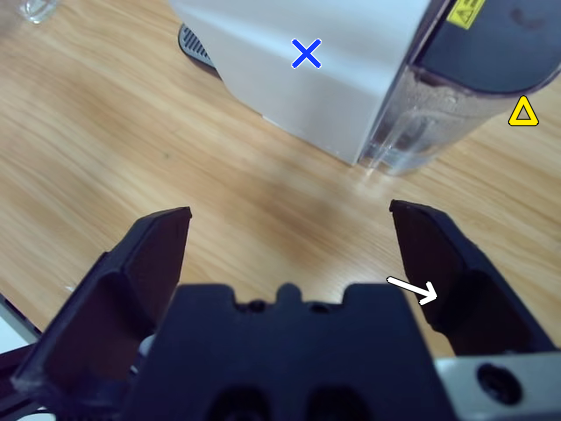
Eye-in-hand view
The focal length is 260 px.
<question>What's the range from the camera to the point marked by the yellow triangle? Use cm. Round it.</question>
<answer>Approx. 28 cm</answer>
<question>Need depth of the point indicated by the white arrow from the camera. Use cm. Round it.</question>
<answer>Approx. 9 cm</answer>
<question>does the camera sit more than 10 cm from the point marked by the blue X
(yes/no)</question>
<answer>Yes</answer>
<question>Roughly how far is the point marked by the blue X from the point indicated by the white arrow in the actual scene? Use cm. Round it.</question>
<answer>Approx. 16 cm</answer>
